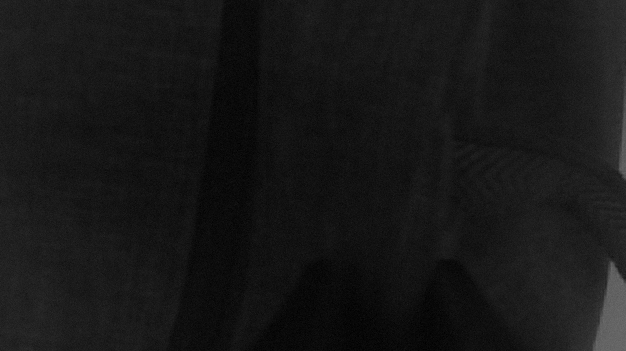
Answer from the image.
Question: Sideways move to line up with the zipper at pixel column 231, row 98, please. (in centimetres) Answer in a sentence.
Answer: The lateral shift required before the jaws line up with the zipper at pixel column 231, row 98 is 2.7cm left.

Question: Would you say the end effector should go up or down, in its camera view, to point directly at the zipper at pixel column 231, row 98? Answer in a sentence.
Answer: To line up on the zipper at pixel column 231, row 98, the camera view shows the gripper should go up.

